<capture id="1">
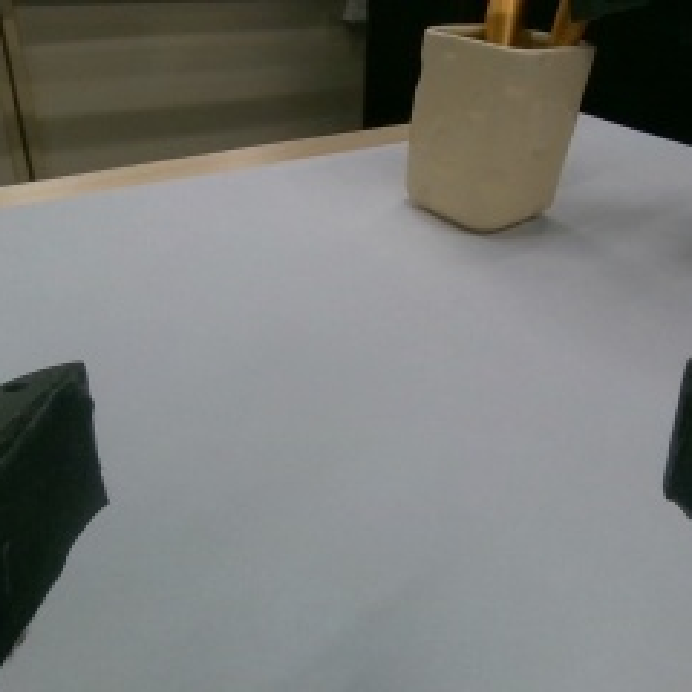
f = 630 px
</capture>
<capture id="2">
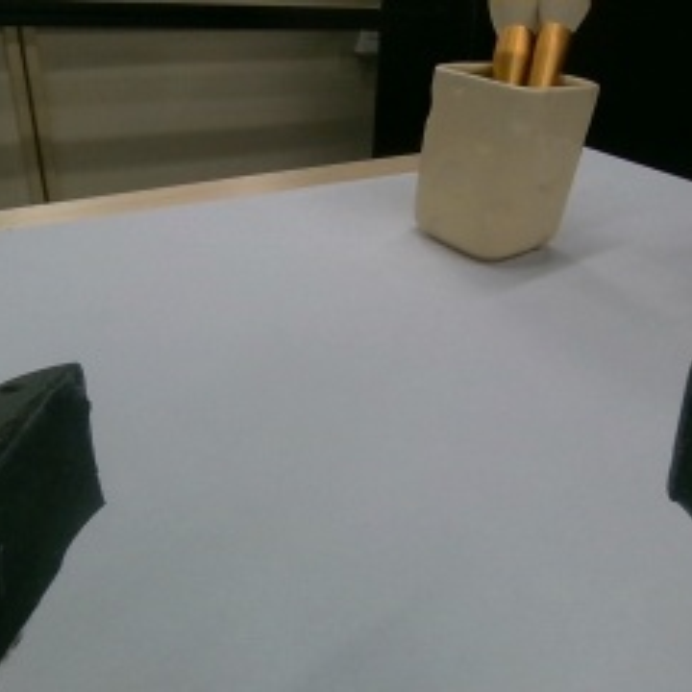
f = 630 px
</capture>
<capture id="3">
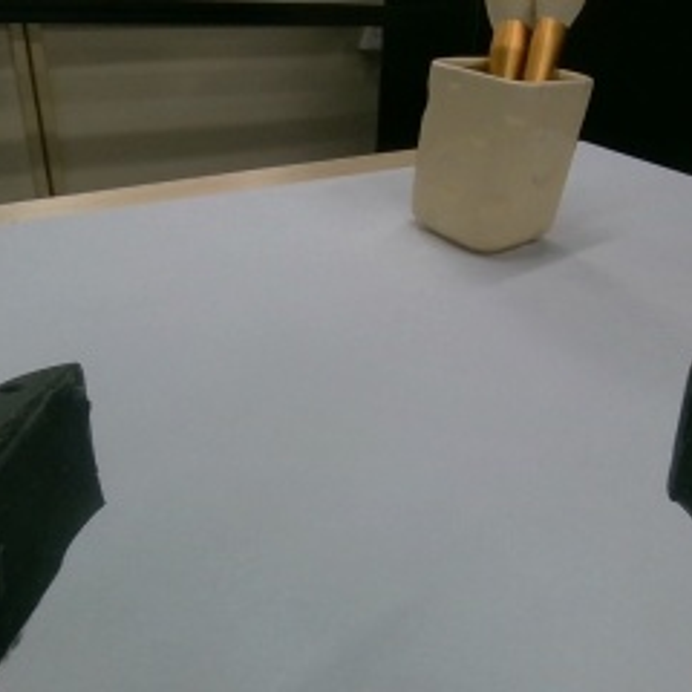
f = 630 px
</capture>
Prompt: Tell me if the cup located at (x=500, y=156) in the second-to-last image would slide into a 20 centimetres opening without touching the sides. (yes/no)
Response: Yes

